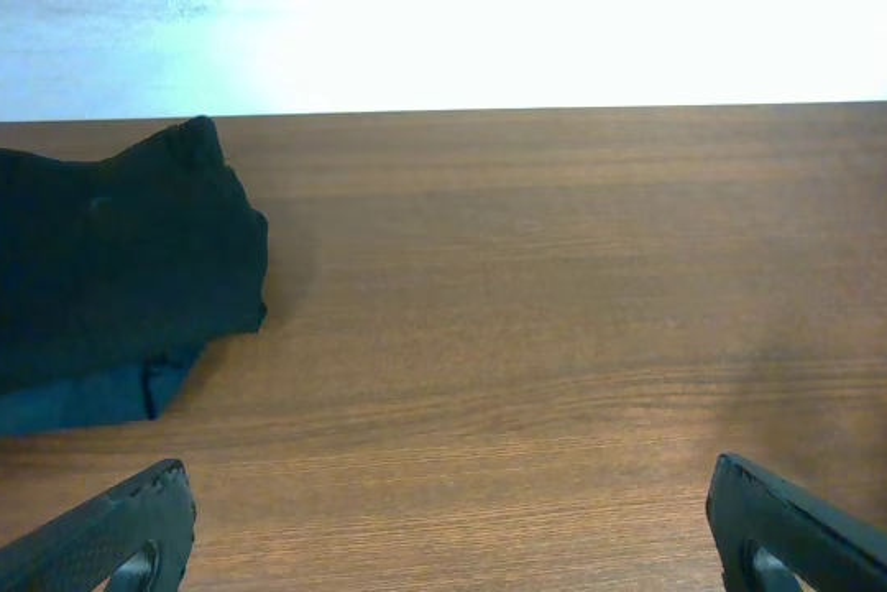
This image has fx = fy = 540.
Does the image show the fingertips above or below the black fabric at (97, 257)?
Below
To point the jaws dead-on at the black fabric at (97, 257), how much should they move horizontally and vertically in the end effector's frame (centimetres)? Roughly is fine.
Left: 28 cm, down: 8 cm
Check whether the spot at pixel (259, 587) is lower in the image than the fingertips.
Yes
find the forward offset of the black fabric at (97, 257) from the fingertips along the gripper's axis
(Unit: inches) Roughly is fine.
Approx. 13 in
